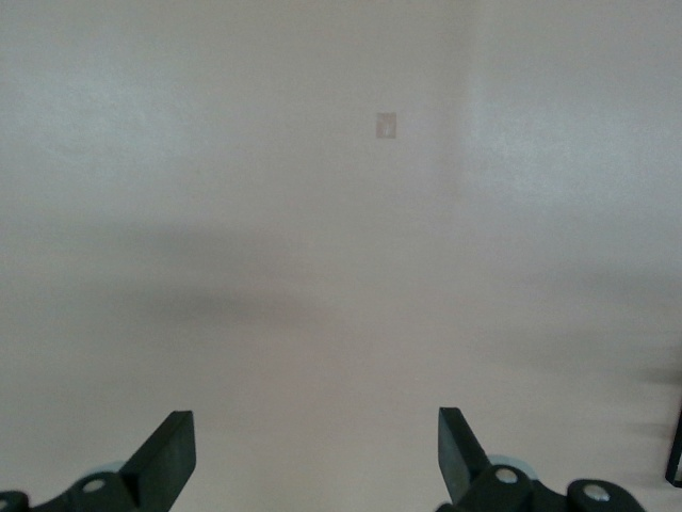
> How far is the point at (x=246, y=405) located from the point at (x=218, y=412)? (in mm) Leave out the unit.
40
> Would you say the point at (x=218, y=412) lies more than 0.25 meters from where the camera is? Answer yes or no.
Yes.
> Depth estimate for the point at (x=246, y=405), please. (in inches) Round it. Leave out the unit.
22
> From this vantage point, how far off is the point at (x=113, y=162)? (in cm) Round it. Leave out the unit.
51
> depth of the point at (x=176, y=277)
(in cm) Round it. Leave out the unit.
53
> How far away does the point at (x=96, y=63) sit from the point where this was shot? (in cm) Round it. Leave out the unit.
49
